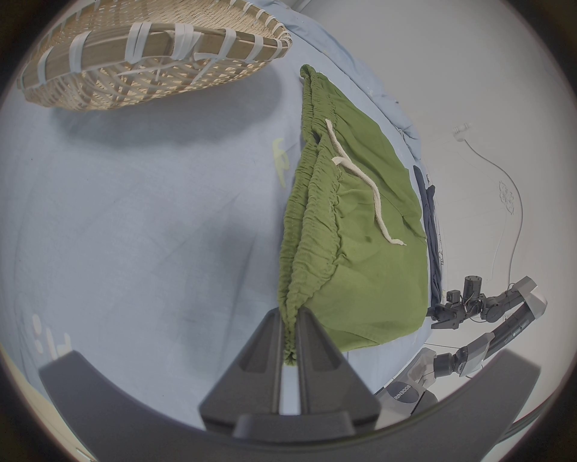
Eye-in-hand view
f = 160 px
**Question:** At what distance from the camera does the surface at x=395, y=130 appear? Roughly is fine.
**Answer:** around 25 inches

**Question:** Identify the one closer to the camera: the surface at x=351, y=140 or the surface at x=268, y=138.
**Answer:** the surface at x=268, y=138

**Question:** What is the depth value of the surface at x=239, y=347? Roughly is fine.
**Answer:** around 4 inches

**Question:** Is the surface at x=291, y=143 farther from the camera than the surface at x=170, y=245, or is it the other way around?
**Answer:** the surface at x=291, y=143

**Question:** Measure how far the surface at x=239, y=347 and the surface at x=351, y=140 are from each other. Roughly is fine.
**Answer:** around 10 inches

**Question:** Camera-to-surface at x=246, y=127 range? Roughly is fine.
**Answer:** around 5 inches

